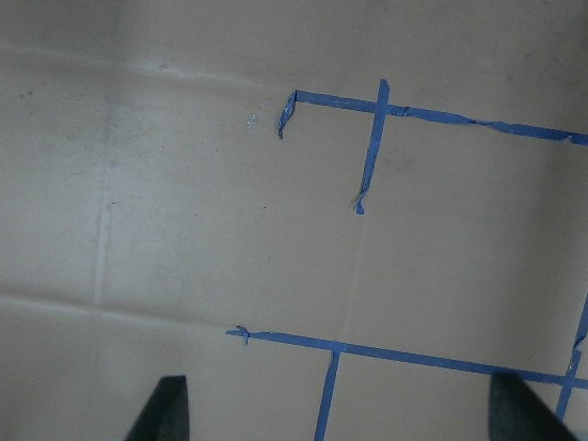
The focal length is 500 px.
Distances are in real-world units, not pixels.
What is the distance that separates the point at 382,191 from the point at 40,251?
345mm

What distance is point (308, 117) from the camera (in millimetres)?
465

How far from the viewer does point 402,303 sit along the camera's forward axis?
19.60 inches

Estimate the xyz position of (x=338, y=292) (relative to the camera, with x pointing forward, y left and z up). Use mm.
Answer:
(497, -45, -71)

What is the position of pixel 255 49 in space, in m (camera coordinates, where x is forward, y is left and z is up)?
(0.454, 0.035, 0.158)

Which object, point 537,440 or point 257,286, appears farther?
point 257,286

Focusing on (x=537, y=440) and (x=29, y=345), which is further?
(x=29, y=345)

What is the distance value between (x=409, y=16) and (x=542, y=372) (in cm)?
37.6

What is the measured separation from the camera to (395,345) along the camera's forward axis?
507 millimetres

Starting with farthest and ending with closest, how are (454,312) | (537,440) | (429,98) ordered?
(454,312) > (429,98) > (537,440)

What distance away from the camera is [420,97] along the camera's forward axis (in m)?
0.458

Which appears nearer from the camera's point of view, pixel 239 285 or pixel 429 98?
pixel 429 98

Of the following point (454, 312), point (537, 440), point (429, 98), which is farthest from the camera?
point (454, 312)

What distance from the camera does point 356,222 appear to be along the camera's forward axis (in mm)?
483

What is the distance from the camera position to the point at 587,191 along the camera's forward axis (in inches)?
18.52

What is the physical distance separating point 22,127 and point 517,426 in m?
0.491

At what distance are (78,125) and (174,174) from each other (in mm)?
101

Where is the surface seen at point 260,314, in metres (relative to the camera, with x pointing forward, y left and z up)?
(0.505, 0.033, -0.095)

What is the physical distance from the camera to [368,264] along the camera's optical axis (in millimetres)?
491

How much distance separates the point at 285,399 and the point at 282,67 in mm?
335

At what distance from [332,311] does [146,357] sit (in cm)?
19.8

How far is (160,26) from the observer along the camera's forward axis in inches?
17.80

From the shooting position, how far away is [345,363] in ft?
1.679
